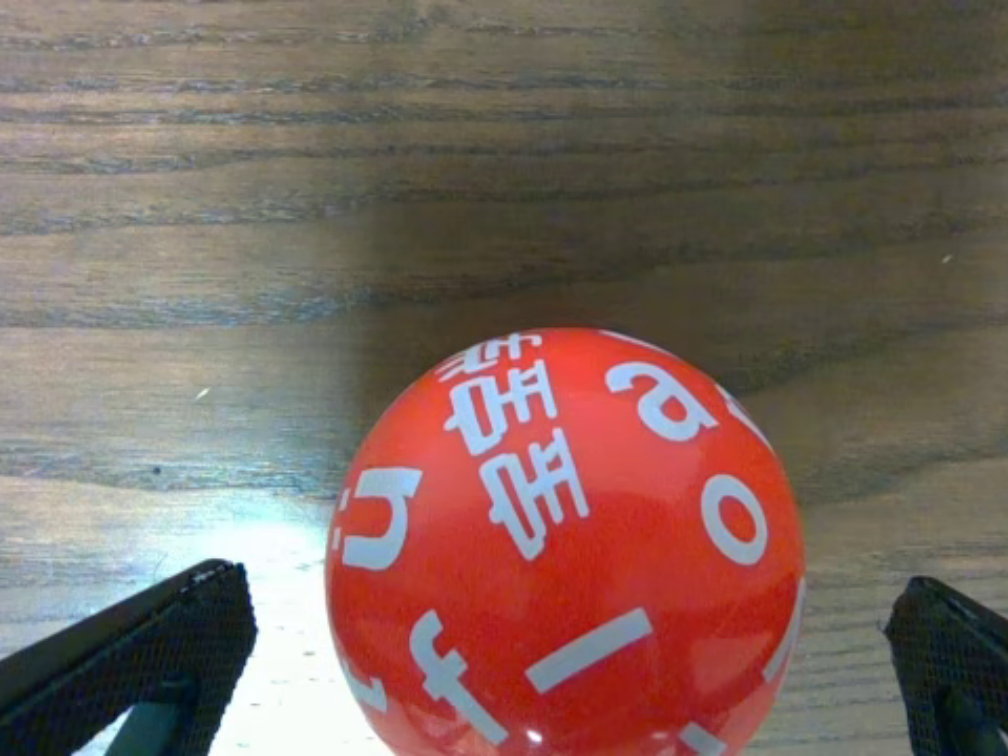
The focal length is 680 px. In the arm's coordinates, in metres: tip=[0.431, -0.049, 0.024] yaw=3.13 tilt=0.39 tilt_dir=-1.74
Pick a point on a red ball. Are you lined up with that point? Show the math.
Red ball: at (563, 568)
Spot straight below the gripper: (563, 625)
Offset right in the picture ≈ -0.001 m
Offset up in the picture ≈ 0.016 m
Picture right, in the arm's axes = (cos(yaw), sin(yaw)) = (cos(3.13), sin(3.13)) = (-1.000, 0.012)
Picture up, in the arm's axes = (-sin(yaw), cos(yaw)) = (-0.012, -1.000)
Move = offset right × picture right + offset up × picture up = -0.001 × (-1.000, 0.012) + 0.016 × (-0.012, -1.000) = (0.001, -0.016) m
Target = tip + move = (0.431, -0.049) + (0.001, -0.016) = (0.432, -0.065) m
Distance to move = √(0.001² + (-0.016)²) = 0.016 m
Lined up (within 0.02 m)? 0.016 < 0.02, so yes
